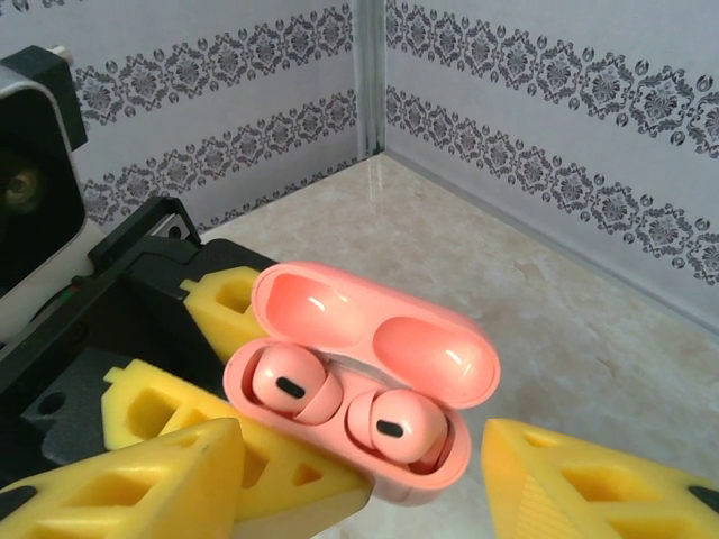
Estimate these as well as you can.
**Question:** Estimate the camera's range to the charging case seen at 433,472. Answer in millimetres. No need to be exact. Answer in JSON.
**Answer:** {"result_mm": 97}

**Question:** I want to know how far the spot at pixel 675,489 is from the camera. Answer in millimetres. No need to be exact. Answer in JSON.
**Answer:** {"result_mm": 63}

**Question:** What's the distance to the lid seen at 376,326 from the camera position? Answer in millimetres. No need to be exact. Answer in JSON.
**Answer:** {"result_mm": 102}

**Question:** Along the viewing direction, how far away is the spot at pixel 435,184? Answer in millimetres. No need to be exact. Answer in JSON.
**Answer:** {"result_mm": 726}

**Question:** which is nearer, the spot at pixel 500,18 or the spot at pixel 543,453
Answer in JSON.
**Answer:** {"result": "spot at pixel 543,453"}

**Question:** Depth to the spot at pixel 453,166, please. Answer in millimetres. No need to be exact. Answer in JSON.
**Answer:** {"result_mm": 735}

